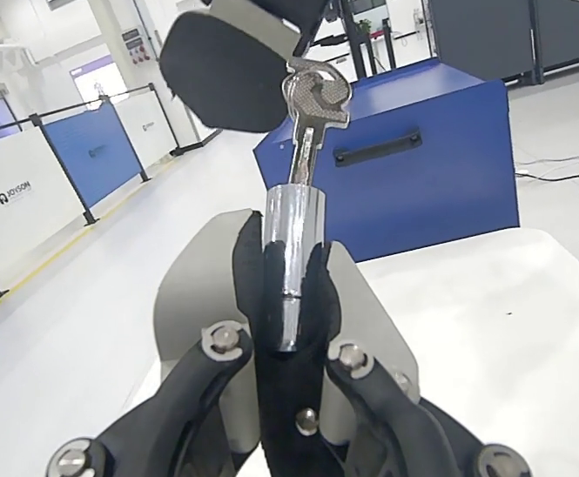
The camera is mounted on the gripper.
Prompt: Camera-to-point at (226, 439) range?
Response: The depth is 8.6 centimetres.

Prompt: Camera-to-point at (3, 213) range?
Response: The depth is 341.8 centimetres.

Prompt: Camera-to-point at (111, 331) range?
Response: The depth is 208.1 centimetres.

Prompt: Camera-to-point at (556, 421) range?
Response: The depth is 33.8 centimetres.

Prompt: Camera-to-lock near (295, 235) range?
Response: The depth is 12.3 centimetres.

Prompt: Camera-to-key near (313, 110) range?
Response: The depth is 14.2 centimetres.

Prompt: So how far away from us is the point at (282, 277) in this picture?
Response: Around 11.8 centimetres.

